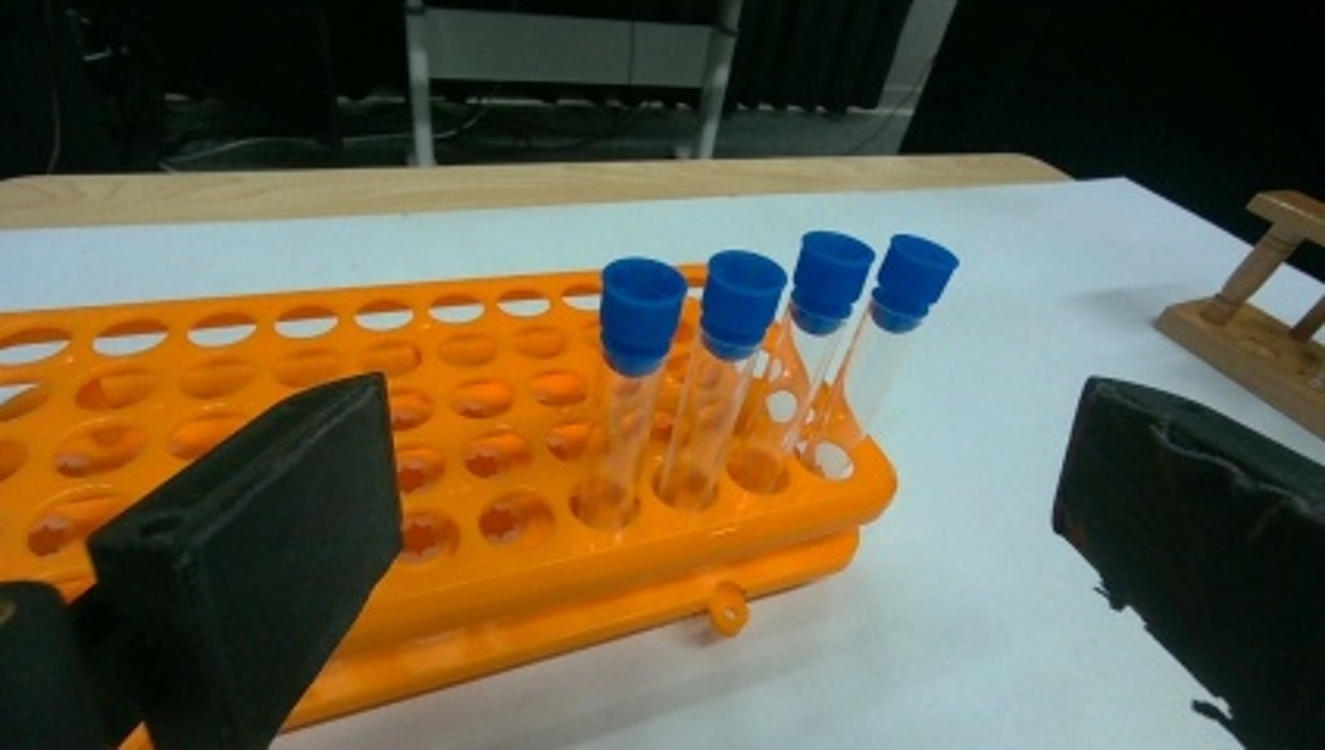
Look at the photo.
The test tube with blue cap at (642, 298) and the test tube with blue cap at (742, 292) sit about 0.02 meters from each other.
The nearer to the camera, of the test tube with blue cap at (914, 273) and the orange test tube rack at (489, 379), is the test tube with blue cap.
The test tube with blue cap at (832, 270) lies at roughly 0.14 meters from the camera.
